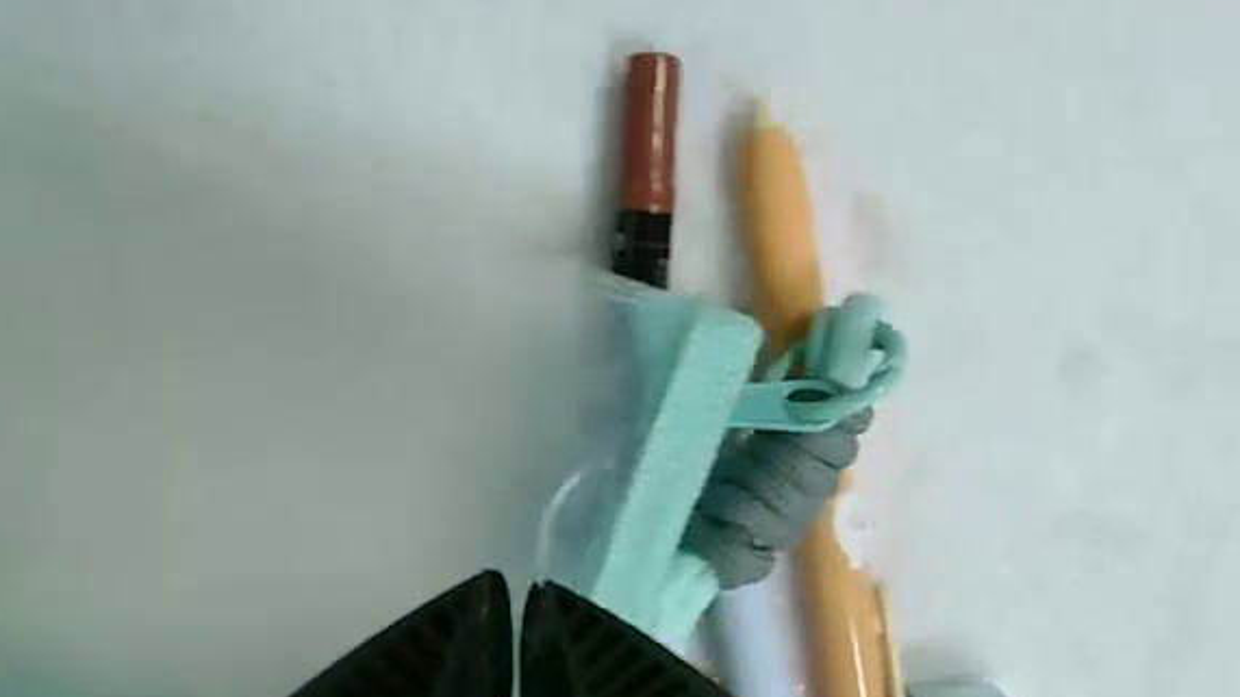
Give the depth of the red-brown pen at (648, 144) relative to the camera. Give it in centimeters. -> about 16.6 centimeters
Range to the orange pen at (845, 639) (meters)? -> about 0.179 meters
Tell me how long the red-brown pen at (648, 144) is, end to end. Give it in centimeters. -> about 3.8 centimeters
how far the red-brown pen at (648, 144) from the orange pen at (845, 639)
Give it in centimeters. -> about 9.5 centimeters
